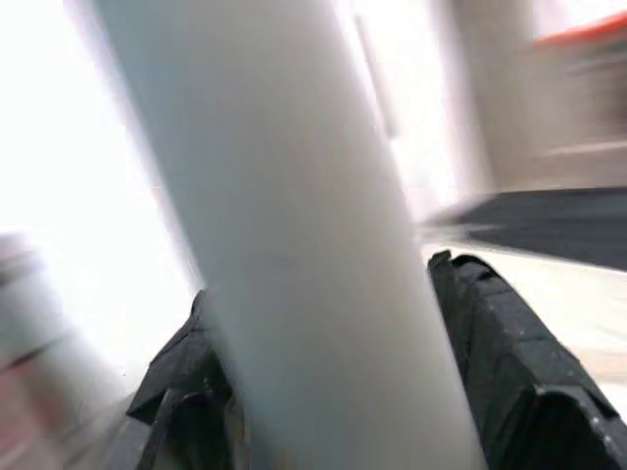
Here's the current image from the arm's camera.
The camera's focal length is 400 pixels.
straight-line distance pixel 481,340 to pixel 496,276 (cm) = 2
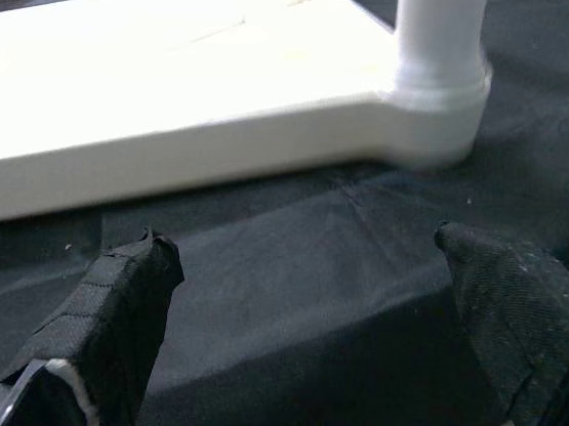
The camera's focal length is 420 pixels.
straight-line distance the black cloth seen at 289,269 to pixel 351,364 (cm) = 5
